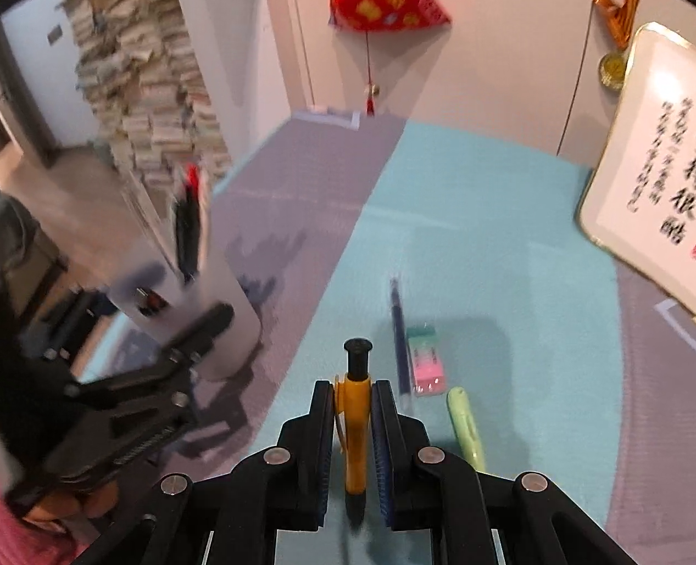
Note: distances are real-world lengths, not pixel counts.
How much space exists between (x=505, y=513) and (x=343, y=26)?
630 mm

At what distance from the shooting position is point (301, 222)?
1.017ft

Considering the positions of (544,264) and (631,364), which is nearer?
(631,364)

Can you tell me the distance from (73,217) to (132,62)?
1012 mm

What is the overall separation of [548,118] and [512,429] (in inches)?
21.76

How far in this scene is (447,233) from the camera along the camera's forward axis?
287mm

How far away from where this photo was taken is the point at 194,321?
17.1cm

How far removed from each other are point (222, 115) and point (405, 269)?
70.6cm

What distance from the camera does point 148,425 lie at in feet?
0.39

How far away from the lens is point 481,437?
18.7 centimetres

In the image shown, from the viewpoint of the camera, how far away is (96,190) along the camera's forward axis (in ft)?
4.68

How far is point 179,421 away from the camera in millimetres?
129

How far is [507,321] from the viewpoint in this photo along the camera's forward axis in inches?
9.16

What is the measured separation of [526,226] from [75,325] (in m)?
0.37

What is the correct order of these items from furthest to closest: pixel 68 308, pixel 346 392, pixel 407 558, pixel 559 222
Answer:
pixel 559 222, pixel 68 308, pixel 407 558, pixel 346 392

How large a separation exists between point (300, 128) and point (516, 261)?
324 mm

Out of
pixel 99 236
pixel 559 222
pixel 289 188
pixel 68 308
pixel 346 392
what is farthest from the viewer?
pixel 99 236

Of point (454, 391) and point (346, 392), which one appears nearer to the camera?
point (346, 392)

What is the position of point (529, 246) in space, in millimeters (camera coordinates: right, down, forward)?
(162, -34, 271)

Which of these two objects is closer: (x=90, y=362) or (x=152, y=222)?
(x=152, y=222)

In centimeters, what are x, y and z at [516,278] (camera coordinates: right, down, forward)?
(13.8, -0.5, 25.4)

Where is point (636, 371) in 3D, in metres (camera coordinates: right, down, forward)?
(0.234, 0.067, 0.191)

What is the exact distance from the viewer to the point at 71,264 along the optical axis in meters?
1.10
